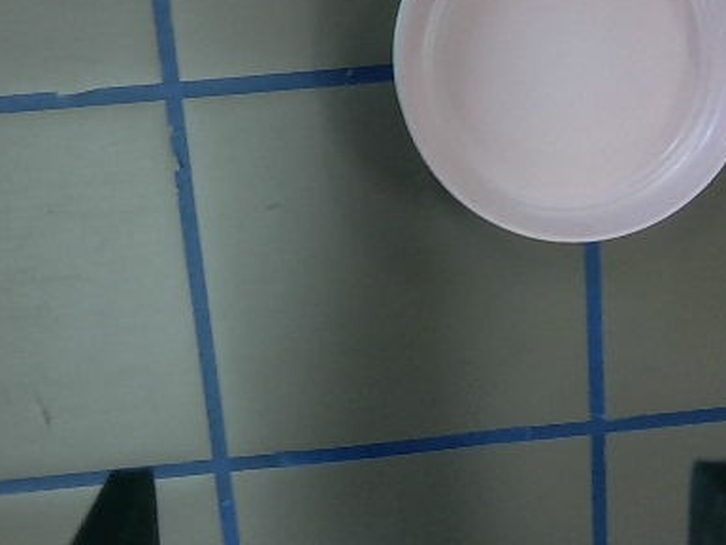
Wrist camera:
delta to the pink plate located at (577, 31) (gripper frame): Right 4.6 inches, up 3.9 inches, forward 14.1 inches
